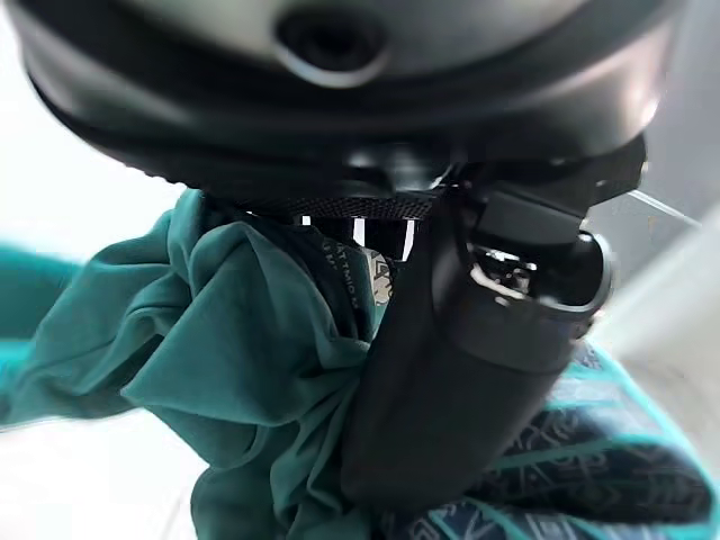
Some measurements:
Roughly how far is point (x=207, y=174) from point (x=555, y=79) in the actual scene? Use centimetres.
6.1 centimetres
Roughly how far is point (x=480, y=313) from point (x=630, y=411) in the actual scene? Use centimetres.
7.3 centimetres
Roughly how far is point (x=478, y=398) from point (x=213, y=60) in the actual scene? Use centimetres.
7.4 centimetres
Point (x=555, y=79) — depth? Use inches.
1.8 inches
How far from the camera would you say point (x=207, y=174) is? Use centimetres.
6.6 centimetres
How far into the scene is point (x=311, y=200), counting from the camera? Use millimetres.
80 millimetres
